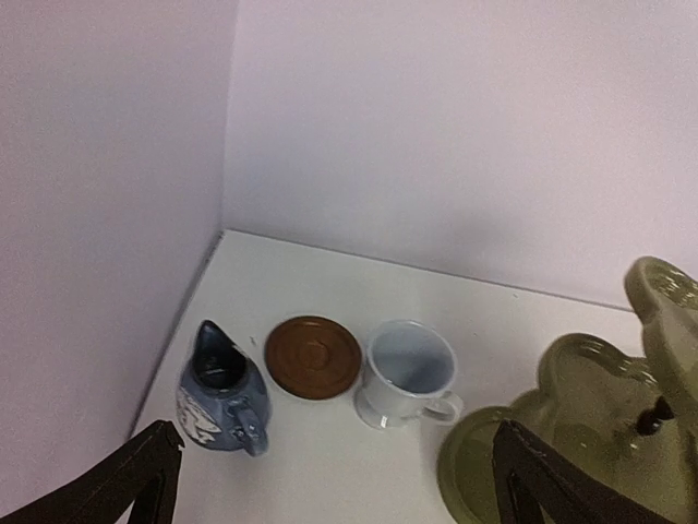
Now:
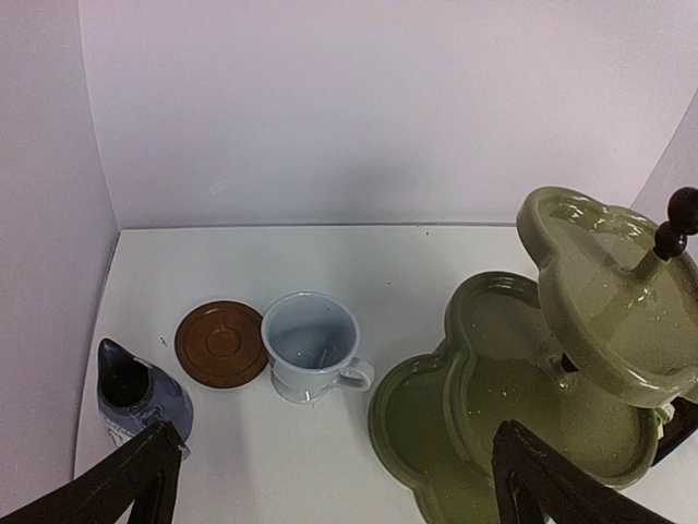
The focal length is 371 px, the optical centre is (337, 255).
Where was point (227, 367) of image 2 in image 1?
[313, 379]
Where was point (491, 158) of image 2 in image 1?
[586, 233]
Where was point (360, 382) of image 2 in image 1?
[445, 416]
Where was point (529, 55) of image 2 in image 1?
[635, 137]
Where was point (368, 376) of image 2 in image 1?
[457, 409]
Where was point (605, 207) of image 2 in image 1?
[695, 284]
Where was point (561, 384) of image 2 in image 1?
[632, 445]
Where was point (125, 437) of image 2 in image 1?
[201, 419]
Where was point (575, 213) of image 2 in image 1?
[670, 285]
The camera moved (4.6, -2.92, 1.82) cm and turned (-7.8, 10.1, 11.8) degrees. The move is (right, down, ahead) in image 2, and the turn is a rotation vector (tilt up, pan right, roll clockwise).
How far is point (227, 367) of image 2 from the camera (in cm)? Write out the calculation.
In image 1: (313, 379)
Lens distortion: too large to triangulate
Depth by eye ≈ 37.1 cm
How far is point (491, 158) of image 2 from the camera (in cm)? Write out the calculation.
In image 1: (586, 233)
Lens distortion: too large to triangulate
Depth by eye ≈ 56.3 cm
